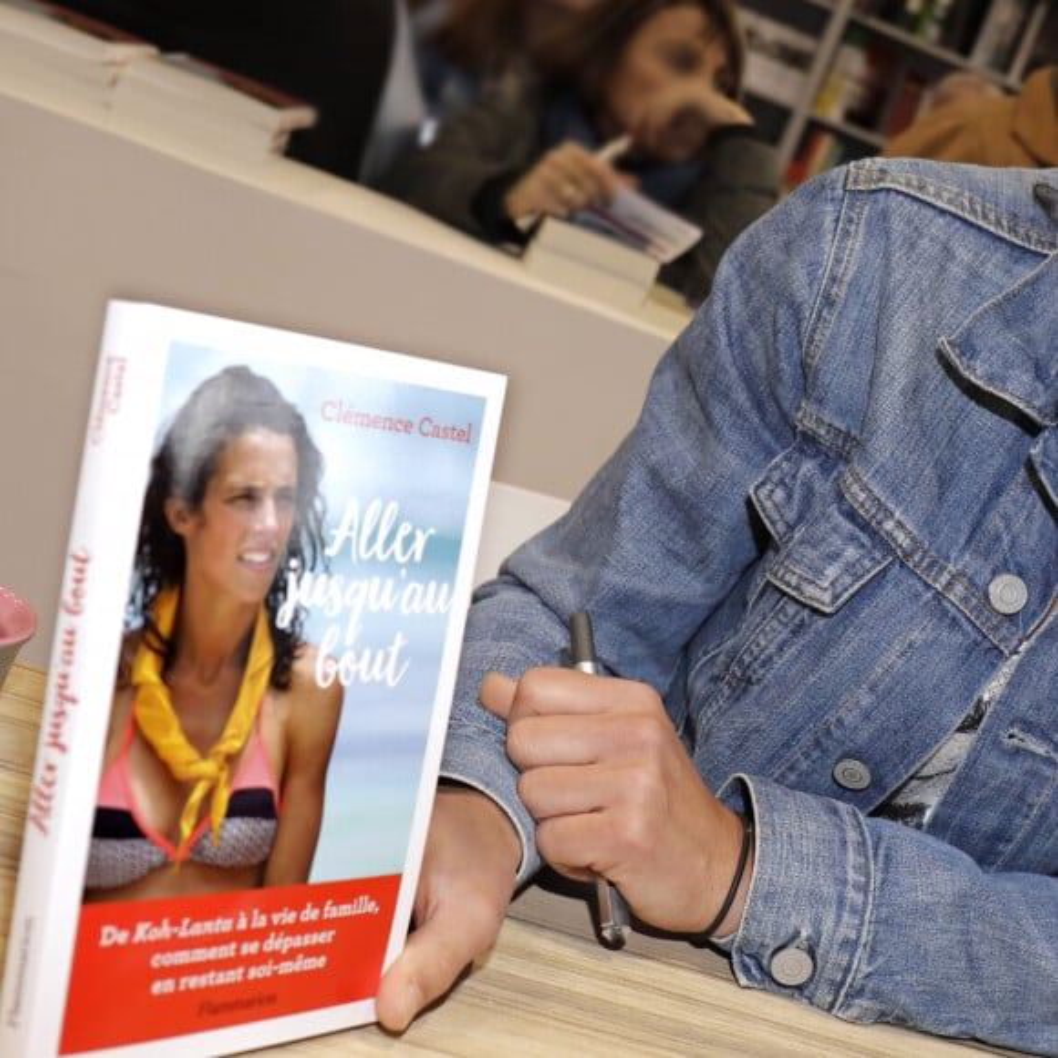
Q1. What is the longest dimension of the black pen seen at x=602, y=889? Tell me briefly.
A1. 5.1 inches, roughly.

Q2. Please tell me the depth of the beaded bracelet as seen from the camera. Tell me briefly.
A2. Estimated at 32.1 inches.

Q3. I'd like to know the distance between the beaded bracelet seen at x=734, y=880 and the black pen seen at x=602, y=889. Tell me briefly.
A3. Best guess: 2.3 inches.

